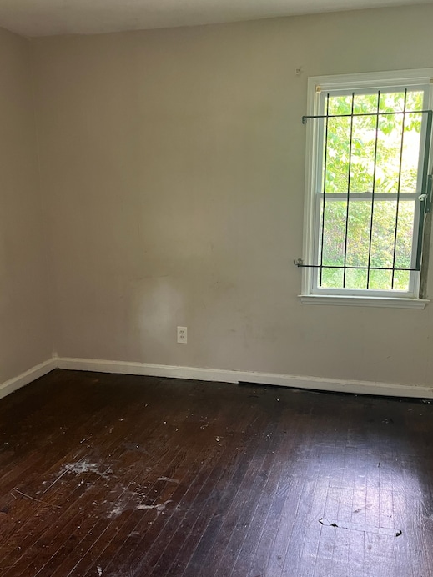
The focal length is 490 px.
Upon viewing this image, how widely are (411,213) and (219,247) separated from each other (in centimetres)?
129

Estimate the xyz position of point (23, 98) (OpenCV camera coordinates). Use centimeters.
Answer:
(-138, -135, 357)

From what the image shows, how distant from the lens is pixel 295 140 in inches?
126

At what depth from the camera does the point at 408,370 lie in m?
3.22

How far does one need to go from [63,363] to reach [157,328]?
2.92 feet

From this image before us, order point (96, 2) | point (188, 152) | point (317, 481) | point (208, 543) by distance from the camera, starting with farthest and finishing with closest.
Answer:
point (188, 152), point (96, 2), point (317, 481), point (208, 543)

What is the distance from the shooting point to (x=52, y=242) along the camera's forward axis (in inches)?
150

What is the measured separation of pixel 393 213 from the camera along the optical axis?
3.14 metres

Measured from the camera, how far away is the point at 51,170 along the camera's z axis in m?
3.71

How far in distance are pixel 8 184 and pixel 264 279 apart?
1.90 meters

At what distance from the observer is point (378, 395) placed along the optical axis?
3276 mm

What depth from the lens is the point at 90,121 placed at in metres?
3.56

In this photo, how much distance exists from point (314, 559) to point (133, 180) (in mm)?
2691

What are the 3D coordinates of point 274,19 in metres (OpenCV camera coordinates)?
(0.36, -1.69, 3.13)

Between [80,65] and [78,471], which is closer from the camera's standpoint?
[78,471]

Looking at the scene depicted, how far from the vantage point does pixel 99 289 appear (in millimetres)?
3768

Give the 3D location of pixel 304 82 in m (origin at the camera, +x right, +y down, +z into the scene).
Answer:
(0.56, -1.31, 3.13)

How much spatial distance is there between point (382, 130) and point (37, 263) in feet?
8.63

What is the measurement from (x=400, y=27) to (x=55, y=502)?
3.20 m

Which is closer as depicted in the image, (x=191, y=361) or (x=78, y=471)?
(x=78, y=471)

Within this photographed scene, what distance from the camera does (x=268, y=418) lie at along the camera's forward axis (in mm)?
2991

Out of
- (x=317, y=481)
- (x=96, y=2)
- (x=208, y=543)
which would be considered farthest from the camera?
(x=96, y=2)

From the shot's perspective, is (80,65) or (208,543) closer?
(208,543)
